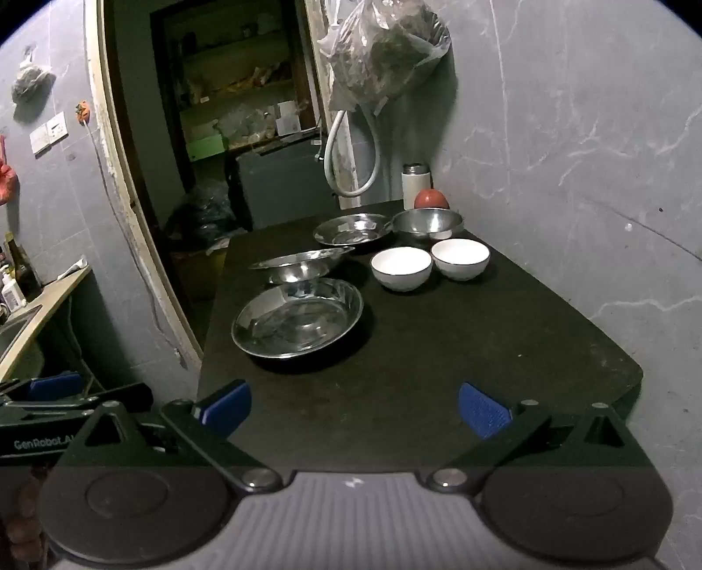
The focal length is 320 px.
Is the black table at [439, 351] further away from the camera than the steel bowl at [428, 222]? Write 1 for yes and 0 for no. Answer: 0
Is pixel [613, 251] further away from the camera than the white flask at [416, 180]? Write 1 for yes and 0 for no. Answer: 0
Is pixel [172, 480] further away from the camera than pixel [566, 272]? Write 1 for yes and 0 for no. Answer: 0
